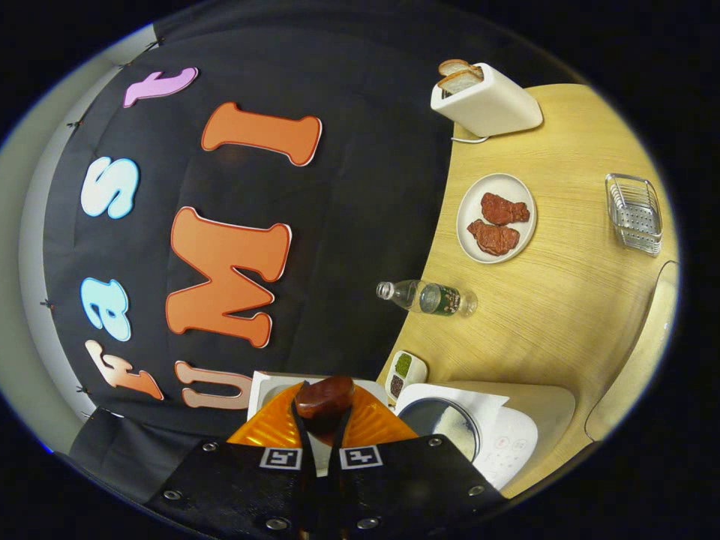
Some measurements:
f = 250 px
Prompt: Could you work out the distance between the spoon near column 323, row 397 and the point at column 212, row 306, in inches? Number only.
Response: 21.0

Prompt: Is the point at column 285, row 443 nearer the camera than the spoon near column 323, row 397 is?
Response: yes

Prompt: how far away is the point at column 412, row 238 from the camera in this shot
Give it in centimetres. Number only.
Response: 63.7

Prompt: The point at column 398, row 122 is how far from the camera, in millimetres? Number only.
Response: 531

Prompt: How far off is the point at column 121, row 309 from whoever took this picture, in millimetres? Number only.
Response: 404

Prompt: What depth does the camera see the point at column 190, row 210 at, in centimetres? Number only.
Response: 43.0

